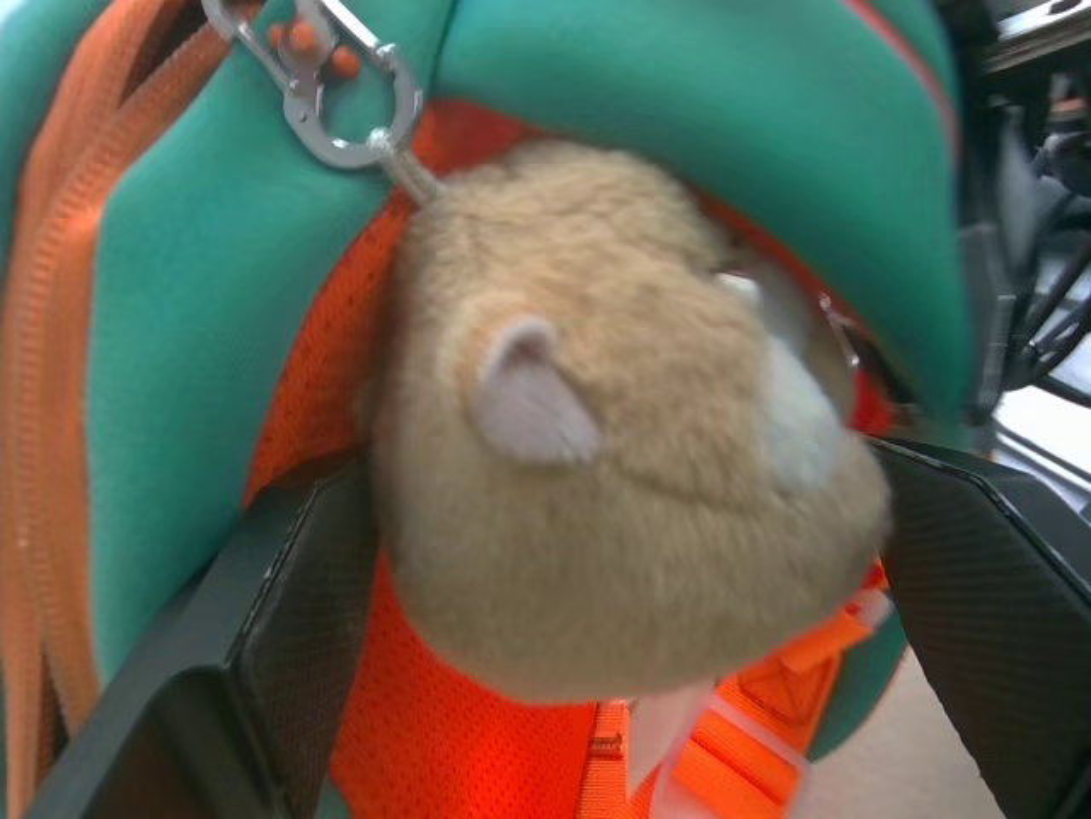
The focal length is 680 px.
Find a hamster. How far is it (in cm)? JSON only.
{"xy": [631, 461], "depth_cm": 7.0}
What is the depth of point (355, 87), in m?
0.08
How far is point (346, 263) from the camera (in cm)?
7.9
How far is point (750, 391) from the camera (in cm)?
7.1
